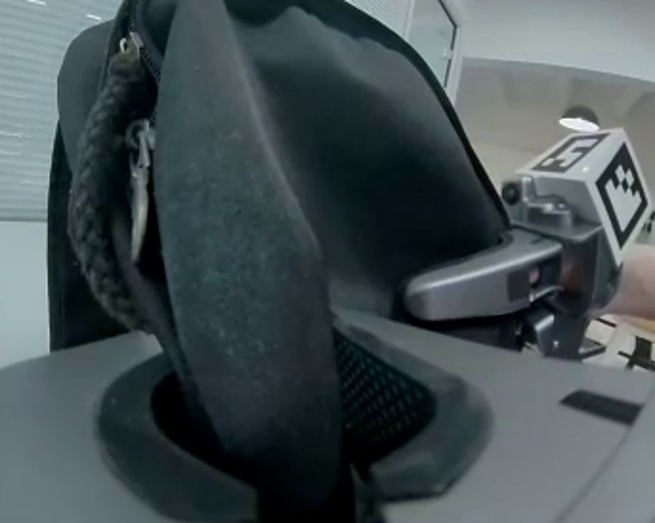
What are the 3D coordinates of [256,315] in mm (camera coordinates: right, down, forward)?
(-17, 14, 73)

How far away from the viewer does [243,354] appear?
73mm

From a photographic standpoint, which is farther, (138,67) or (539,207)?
(539,207)

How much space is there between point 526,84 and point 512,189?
136.93 inches

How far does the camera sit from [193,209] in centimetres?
7.0

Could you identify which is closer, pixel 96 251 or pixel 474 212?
pixel 96 251

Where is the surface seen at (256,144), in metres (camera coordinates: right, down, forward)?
(-0.020, -0.033, 0.077)

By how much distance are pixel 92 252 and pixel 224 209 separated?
0.179ft

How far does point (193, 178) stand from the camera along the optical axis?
0.07 metres

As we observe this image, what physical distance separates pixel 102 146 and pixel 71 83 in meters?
0.06

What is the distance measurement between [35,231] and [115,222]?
2.260 ft

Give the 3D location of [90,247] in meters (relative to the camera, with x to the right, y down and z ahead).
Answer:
(-0.079, 0.000, 0.080)

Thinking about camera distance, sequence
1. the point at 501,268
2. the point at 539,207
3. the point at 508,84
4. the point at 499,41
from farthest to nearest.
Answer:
the point at 508,84
the point at 499,41
the point at 539,207
the point at 501,268

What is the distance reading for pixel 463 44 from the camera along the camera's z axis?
1841 mm

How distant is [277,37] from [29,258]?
628 mm

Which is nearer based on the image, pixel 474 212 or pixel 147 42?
pixel 147 42

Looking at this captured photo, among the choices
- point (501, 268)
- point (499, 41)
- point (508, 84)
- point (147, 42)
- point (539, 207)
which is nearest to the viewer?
point (147, 42)

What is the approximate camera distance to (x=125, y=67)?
73 mm

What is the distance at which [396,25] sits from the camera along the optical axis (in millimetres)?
1176

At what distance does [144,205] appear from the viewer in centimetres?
8.0

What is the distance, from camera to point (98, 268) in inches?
3.23

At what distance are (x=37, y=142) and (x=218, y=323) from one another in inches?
29.67

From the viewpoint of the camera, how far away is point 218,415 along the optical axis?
72mm
